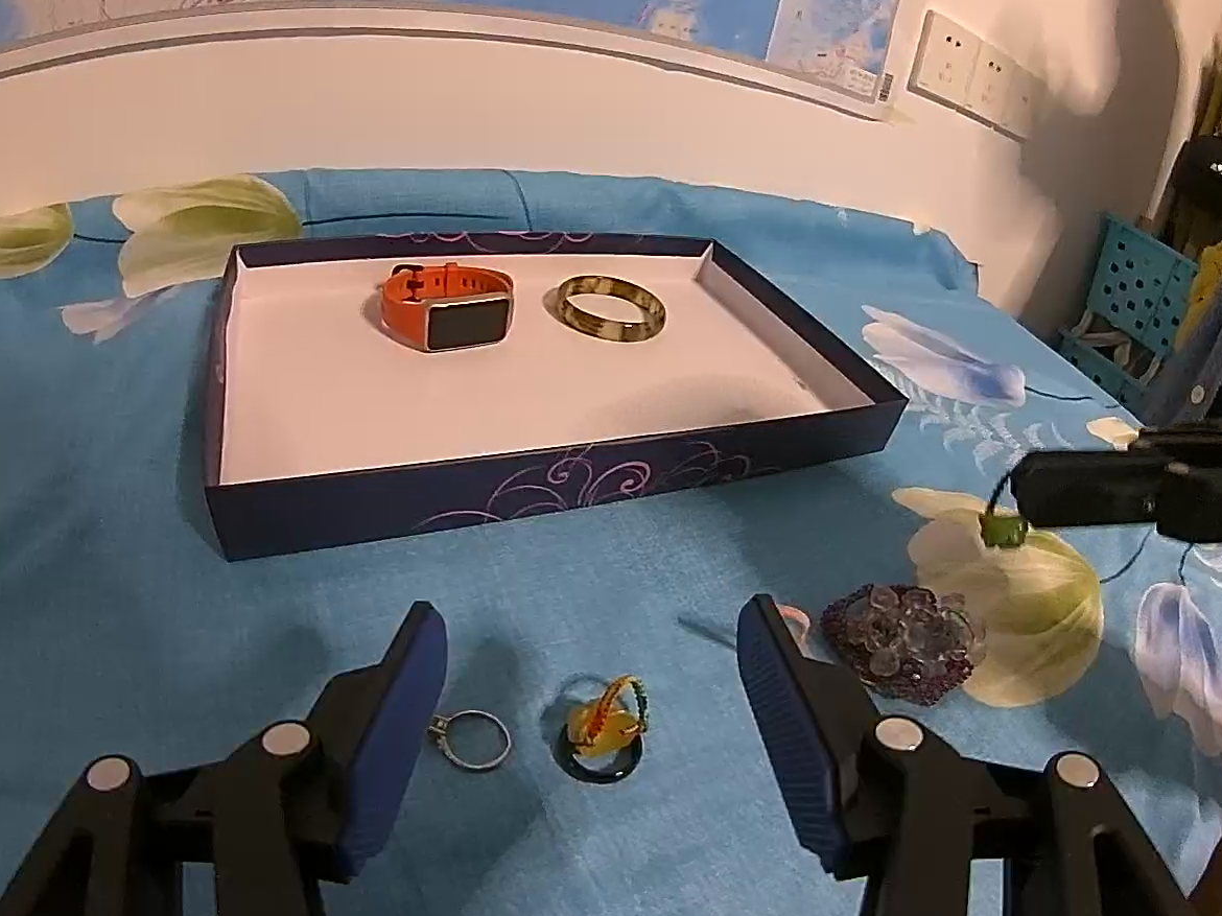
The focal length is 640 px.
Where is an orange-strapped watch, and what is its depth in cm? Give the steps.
Pixel: (453, 304)
Edge pixels: (381, 307), (511, 307)
Apparent size = 511 − 381 = 130 px
Physical size ≈ 6.1 cm
Depth = focal length × physical size ÷ apparent size = 640 × 6.1 ÷ 130 = 30.0 cm
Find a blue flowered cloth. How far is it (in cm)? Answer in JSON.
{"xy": [41, 535], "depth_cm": 15.9}
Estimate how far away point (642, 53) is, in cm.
39.1
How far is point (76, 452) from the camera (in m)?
0.191
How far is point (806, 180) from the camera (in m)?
0.515
